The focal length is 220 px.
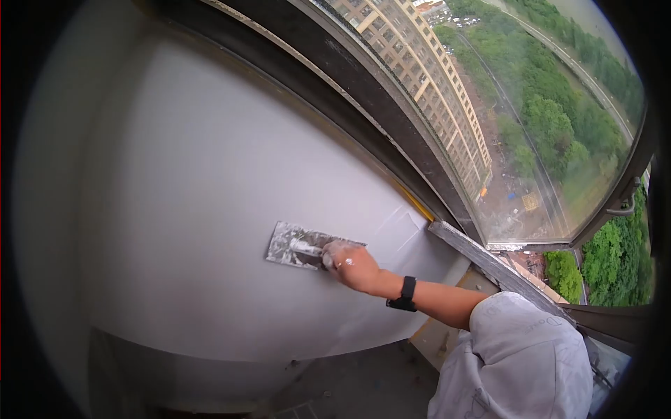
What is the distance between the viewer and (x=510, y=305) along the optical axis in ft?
0.729

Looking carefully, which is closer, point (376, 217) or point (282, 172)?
point (282, 172)

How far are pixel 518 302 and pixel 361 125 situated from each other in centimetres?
39.1

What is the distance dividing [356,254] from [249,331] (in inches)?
13.15

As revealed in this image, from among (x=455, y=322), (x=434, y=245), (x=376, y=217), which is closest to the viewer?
(x=455, y=322)

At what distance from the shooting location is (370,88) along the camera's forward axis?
22.5 cm

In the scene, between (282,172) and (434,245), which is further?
(434,245)

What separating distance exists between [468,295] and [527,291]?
0.229 meters

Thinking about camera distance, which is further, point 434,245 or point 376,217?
point 434,245

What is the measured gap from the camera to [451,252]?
34.44 inches

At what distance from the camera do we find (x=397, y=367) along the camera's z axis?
1603 millimetres

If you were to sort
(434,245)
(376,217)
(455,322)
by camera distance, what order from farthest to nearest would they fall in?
(434,245)
(376,217)
(455,322)

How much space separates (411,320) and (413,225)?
748 millimetres

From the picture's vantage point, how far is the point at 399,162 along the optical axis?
41.7 centimetres

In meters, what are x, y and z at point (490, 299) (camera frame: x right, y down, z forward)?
(0.260, 0.155, 0.274)

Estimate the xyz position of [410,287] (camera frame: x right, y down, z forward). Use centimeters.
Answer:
(13.7, 15.0, 36.9)

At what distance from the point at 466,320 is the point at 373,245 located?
302 mm

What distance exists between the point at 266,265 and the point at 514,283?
0.576m

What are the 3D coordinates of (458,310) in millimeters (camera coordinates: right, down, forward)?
(223, 189, 317)

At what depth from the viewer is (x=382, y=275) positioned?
39.4cm

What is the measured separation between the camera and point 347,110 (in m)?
0.316

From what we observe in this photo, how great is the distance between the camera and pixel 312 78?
27.3cm

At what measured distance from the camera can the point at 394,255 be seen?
61.5 centimetres
